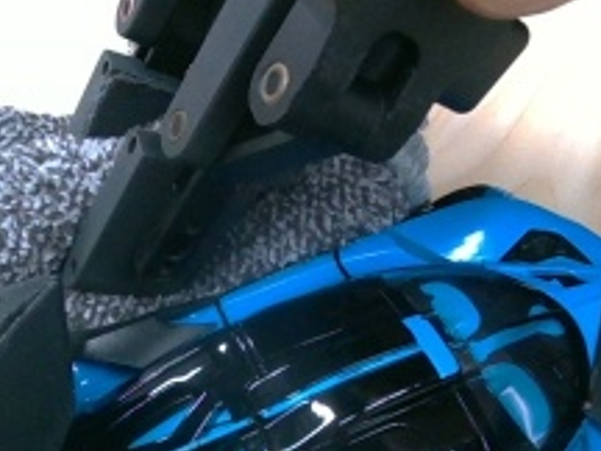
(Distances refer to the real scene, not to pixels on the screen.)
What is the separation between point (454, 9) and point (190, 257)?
0.198 ft

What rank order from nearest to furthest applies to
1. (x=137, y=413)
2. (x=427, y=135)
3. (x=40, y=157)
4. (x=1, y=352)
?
(x=1, y=352)
(x=137, y=413)
(x=40, y=157)
(x=427, y=135)

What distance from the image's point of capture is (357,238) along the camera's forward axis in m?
0.12

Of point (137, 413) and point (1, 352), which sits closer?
point (1, 352)

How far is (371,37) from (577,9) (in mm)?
186

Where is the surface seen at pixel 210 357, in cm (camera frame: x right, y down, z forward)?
(-1.4, 2.1, 9.4)

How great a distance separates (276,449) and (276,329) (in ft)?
0.07

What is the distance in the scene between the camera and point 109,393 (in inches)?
3.59

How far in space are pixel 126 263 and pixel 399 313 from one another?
0.05 metres

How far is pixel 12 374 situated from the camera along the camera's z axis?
66mm

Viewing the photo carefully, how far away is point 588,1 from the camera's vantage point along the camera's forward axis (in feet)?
0.75

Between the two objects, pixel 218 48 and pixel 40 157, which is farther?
pixel 40 157

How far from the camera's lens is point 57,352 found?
0.08m

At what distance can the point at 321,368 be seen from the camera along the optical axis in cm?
9.0

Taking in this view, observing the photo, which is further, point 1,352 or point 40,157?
point 40,157

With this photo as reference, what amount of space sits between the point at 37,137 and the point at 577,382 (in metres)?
0.11

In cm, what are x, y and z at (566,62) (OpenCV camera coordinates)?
(8.6, -5.2, 20.3)

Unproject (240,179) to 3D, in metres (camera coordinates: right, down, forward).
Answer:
(-0.009, -0.007, 0.095)

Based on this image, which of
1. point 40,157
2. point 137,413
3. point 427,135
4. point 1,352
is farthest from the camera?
point 427,135

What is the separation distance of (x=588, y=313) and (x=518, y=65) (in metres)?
0.12

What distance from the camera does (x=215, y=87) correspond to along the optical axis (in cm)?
8.2

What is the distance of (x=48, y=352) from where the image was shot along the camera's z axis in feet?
0.25

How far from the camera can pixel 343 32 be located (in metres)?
0.07
